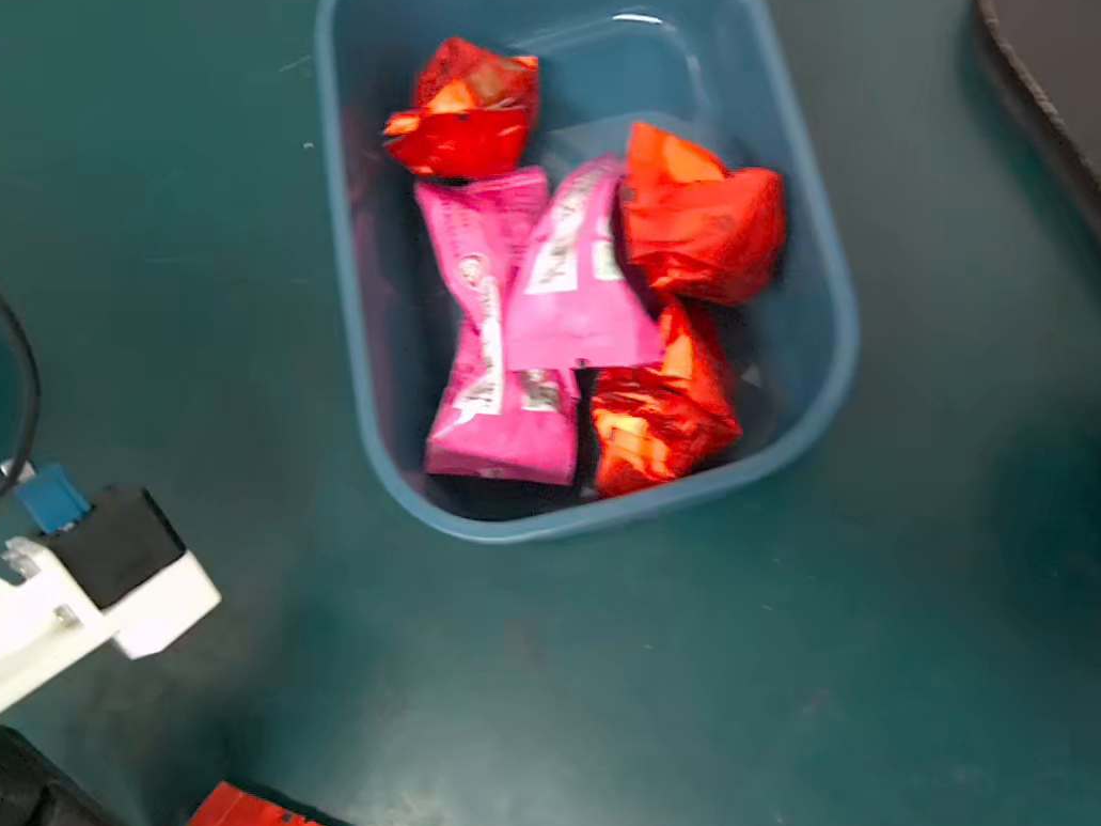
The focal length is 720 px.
Operator: will need to grip the red sachet at (465,130), how wide is it
A) 151 mm B) 49 mm C) 86 mm D) 267 mm
Robot: B
Operator: Where along the depth axis is the red sachet at (465,130), counting from the camera?
A) 290 mm B) 515 mm
Robot: A
